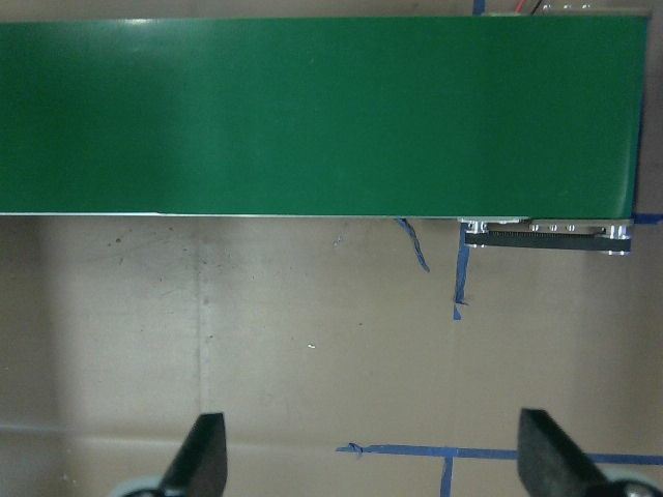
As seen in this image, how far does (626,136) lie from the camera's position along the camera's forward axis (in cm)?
36.3

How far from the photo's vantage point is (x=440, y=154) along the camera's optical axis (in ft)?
1.22

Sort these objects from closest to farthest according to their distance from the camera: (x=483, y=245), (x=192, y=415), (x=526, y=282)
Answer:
(x=483, y=245) → (x=526, y=282) → (x=192, y=415)

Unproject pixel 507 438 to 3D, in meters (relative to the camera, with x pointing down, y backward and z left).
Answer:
(0.190, -0.480, -0.173)

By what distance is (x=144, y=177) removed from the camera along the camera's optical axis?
384 mm

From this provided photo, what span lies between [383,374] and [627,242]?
243 millimetres

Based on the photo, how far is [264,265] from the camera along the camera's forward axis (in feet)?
1.52

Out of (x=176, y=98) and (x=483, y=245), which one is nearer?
(x=176, y=98)

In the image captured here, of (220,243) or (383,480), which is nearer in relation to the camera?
(220,243)

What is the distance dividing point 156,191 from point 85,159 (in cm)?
6.2

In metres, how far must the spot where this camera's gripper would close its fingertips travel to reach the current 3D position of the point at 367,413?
0.34

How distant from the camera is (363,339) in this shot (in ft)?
1.54

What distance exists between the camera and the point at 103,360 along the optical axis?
0.49m

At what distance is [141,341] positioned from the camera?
0.48 metres

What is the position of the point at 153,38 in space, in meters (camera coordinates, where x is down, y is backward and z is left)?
(-0.161, -0.368, 0.138)

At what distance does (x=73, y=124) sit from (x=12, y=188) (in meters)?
0.07

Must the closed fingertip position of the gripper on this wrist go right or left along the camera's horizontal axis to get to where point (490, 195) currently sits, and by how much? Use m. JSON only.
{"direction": "right", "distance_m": 0.110}

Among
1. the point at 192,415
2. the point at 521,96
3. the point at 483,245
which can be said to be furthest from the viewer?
the point at 192,415

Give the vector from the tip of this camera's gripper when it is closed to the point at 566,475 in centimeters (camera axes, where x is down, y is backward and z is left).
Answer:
(-0.3, 4.6, -4.4)

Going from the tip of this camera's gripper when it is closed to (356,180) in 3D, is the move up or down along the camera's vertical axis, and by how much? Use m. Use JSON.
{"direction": "up", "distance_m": 0.111}

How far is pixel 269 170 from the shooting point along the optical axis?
37.9 centimetres

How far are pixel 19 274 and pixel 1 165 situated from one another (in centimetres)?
13.5

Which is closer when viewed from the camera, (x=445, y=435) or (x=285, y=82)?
(x=285, y=82)

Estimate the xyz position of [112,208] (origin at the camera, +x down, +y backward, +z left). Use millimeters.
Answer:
(-32, -389, 179)

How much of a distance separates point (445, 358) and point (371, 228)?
0.15 m

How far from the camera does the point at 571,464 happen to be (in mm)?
113

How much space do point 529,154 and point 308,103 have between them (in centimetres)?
17.4
